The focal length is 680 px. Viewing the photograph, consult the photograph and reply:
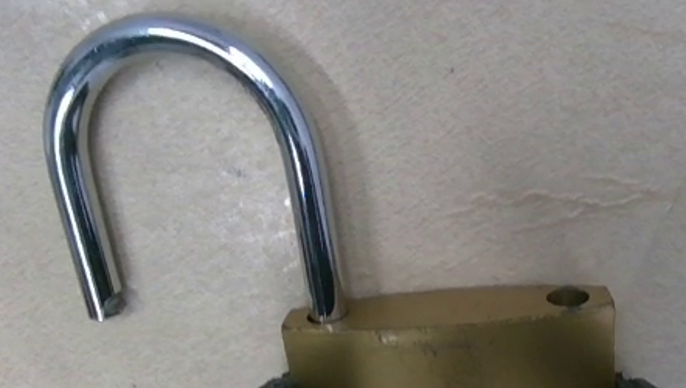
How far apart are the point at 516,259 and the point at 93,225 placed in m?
0.09

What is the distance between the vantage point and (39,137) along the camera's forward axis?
148 millimetres

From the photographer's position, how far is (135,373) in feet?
0.53

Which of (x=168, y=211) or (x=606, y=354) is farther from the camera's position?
(x=168, y=211)

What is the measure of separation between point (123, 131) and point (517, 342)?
0.09 m

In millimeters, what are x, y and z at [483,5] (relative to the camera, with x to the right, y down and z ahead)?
(26, -35, 126)

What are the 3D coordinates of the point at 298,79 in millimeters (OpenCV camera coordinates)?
(-8, -22, 136)

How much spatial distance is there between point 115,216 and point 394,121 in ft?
0.20

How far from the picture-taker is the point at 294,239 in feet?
0.48

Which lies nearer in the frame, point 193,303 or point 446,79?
point 446,79

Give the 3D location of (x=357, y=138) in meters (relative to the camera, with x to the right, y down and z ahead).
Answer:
(0.003, -0.011, 0.137)

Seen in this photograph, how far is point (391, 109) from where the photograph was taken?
0.440 ft

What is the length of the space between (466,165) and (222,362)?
71 millimetres

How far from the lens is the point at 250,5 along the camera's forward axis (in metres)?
0.13

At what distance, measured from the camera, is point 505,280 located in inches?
5.50

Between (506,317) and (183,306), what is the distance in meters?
0.07

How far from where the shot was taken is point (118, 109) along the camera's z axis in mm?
144

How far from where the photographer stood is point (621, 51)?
0.404 ft

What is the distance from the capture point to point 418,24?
0.423ft

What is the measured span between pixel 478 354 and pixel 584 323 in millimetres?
22
